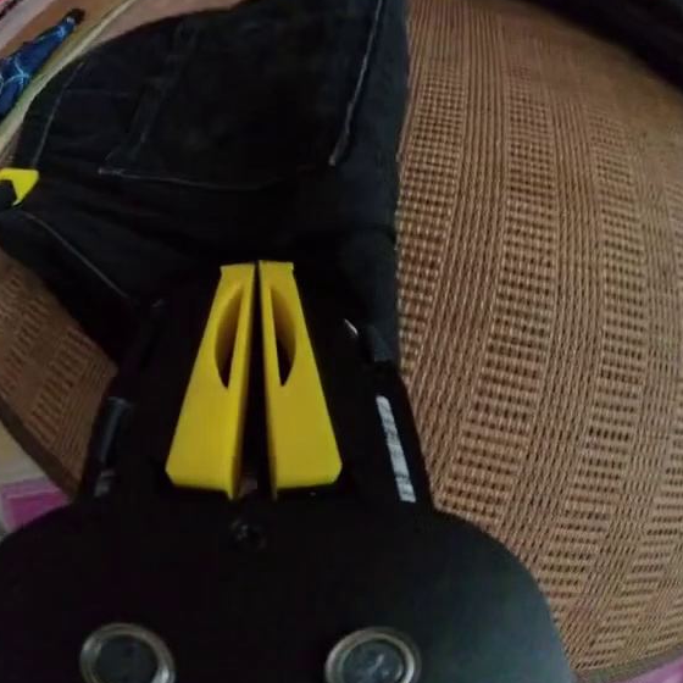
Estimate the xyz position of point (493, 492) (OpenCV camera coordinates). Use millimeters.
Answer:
(99, 97, 209)

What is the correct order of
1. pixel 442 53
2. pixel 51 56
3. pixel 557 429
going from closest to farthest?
pixel 557 429, pixel 442 53, pixel 51 56

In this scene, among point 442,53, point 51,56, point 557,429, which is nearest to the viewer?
point 557,429

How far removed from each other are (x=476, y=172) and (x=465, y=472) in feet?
0.721

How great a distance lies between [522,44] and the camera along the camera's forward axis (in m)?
0.282

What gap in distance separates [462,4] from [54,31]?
88.1cm

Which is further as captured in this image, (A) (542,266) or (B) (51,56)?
(B) (51,56)

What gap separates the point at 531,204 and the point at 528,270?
0.056 metres

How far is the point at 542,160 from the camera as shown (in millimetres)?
252

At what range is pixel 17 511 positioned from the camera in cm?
23.5

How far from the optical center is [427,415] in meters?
0.223

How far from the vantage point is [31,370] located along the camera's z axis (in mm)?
258

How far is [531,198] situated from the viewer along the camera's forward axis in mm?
246

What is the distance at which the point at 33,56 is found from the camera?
369 millimetres

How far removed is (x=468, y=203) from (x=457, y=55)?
19.7 centimetres

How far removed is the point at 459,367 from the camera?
8.96 inches

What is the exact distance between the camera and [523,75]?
0.272 meters

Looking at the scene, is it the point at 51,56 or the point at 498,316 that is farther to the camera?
the point at 51,56

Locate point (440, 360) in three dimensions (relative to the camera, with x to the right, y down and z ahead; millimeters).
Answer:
(65, 14, 230)

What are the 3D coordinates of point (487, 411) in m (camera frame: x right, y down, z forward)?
(0.094, 0.047, 0.220)

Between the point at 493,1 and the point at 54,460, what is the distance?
2.412 feet

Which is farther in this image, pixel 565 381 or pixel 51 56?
pixel 51 56

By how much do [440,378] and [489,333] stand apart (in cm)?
4.5
